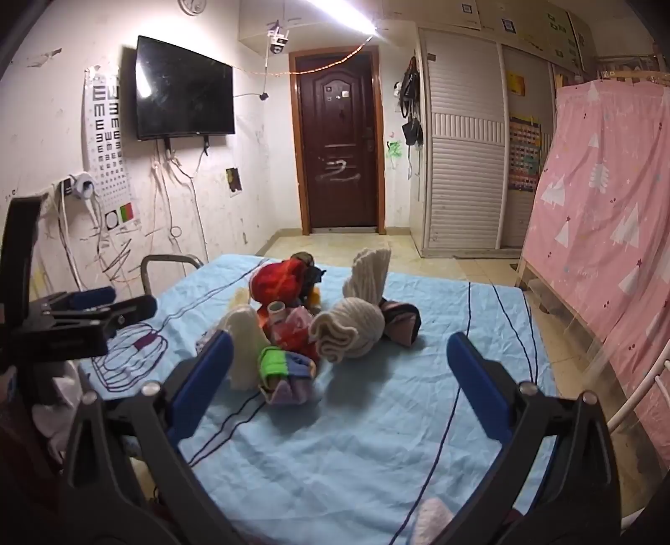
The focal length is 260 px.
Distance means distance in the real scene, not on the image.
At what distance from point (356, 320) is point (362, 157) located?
256.9 centimetres

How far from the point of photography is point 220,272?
448 millimetres

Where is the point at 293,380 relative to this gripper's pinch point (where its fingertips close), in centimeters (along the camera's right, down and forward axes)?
(-3.9, 5.8, 6.5)

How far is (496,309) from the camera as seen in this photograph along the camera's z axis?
0.305 meters

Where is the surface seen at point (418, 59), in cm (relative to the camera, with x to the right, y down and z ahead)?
(61.7, -159.3, 147.3)

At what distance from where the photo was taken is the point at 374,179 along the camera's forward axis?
8.483 feet

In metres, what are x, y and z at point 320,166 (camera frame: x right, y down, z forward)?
(-0.203, -1.025, 2.581)

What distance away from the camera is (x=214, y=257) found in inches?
62.11

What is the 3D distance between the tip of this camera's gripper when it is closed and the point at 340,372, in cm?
13.2

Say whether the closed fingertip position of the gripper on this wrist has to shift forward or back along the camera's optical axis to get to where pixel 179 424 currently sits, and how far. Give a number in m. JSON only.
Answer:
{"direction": "back", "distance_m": 0.071}

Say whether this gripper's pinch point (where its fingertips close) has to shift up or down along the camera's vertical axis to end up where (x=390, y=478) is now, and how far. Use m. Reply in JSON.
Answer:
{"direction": "down", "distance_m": 0.118}

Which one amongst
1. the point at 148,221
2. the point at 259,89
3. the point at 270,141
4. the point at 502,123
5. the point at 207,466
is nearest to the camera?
the point at 207,466

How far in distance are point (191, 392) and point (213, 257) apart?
5.591 feet

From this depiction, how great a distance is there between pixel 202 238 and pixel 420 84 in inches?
75.25

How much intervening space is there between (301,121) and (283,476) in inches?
109.64

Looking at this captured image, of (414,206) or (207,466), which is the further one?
(414,206)

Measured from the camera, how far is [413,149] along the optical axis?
6.847 ft

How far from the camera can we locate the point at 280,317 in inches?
10.16

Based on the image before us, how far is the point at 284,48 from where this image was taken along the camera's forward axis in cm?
187.6

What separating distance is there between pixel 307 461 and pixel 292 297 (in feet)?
0.565

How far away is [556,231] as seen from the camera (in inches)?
44.30

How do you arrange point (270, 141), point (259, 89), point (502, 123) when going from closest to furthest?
1. point (502, 123)
2. point (259, 89)
3. point (270, 141)

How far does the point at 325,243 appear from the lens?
2.575 metres

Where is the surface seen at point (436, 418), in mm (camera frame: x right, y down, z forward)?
(83, 132, 181)

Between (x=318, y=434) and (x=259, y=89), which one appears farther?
(x=259, y=89)

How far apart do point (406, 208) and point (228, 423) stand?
8.729ft

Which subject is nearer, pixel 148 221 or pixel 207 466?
pixel 207 466
